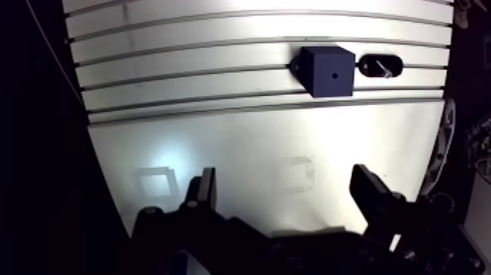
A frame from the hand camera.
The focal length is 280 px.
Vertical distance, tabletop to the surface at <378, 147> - 0.0 inches
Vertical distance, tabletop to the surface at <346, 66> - 2.6 inches
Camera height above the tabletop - 19.2 inches
